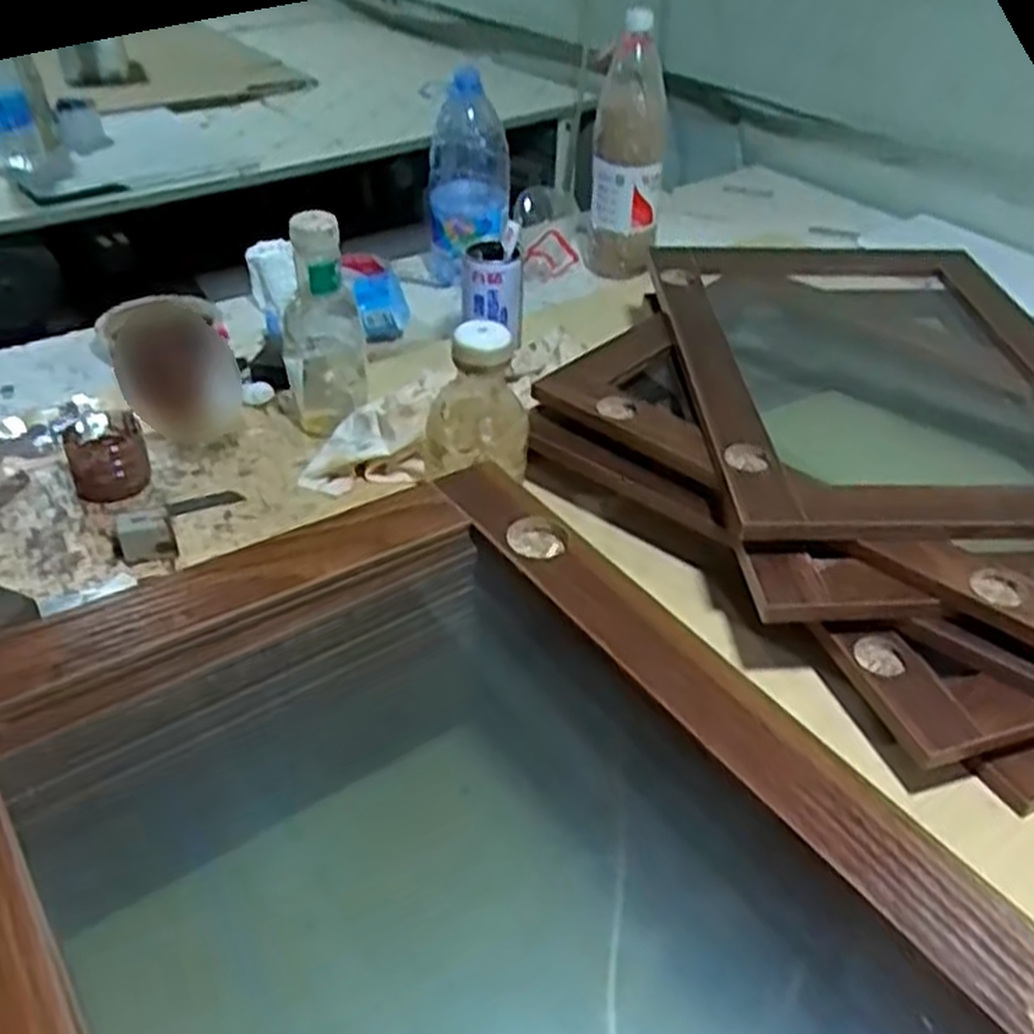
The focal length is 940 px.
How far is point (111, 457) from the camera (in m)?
0.777
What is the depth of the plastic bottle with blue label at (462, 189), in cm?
110.6
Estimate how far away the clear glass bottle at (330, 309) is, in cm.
81.2
